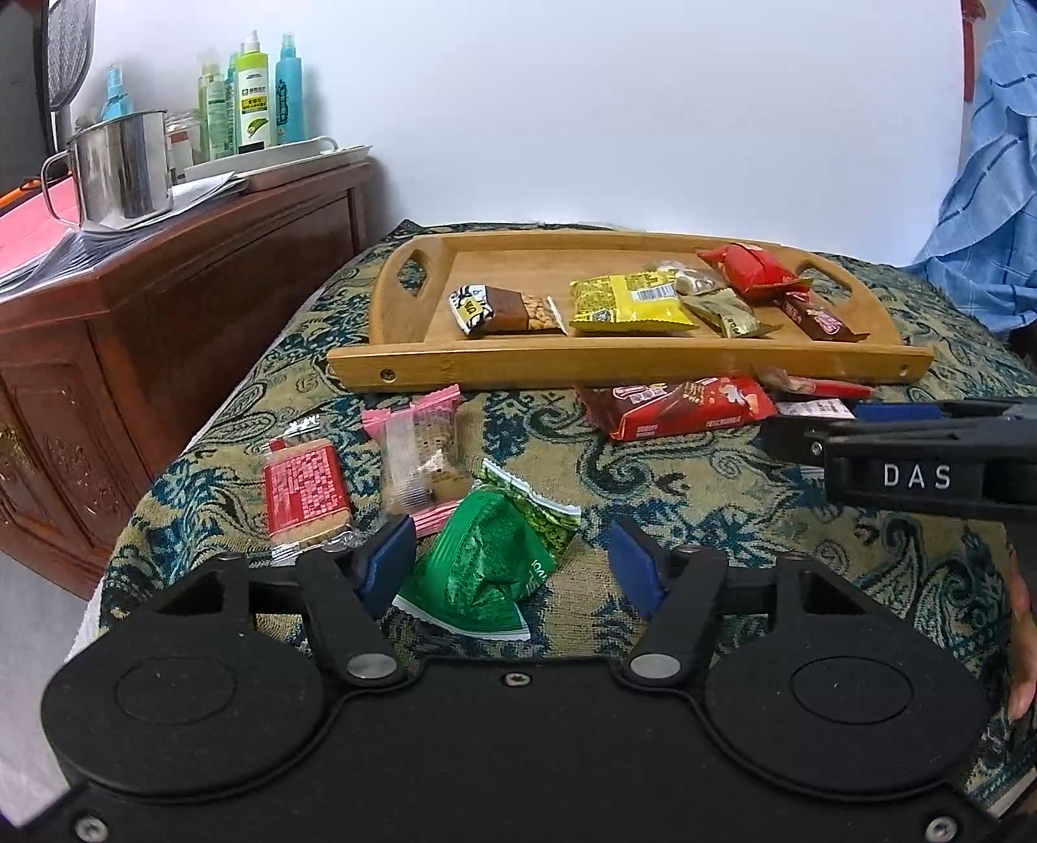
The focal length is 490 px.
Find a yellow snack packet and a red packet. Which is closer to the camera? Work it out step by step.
Yellow snack packet: pixel (632, 303), depth ≈ 28.1 cm
Red packet: pixel (750, 268), depth ≈ 32.4 cm
Compare the depths: 28.1 < 32.4
Closer: yellow snack packet
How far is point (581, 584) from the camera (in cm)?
15.3
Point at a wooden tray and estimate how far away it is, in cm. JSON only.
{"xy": [419, 349], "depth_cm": 23.5}
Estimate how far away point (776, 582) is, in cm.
8.0
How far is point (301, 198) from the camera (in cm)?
40.7
